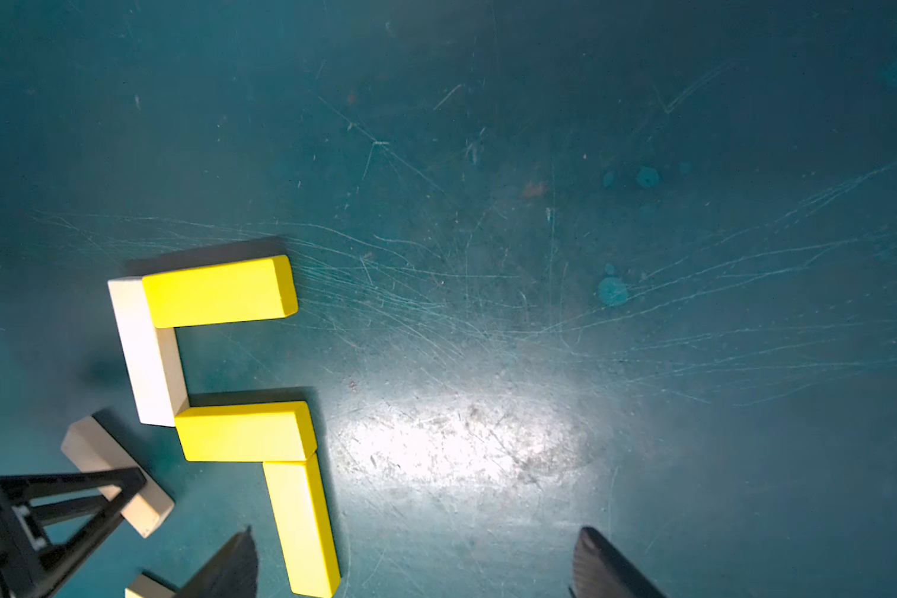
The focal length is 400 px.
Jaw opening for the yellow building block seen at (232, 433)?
3.2 cm
